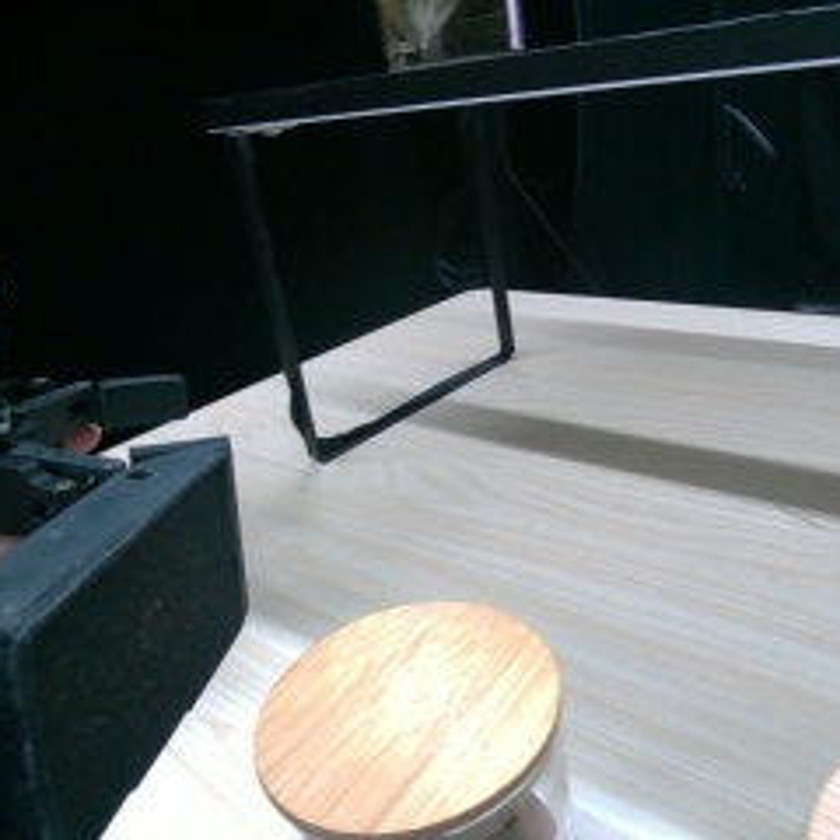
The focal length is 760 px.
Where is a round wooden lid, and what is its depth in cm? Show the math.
Pixel: (407, 719)
Endpoints: (260, 719), (558, 719)
Size in the image = 558 - 260 = 298 px
Physical size ~ 6.6 cm
Depth = focal length * physical size / size in the image = 760 * 6.6 / 298 = 16.8 cm
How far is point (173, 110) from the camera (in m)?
1.19
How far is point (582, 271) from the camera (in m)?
2.00
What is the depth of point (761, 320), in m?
0.64
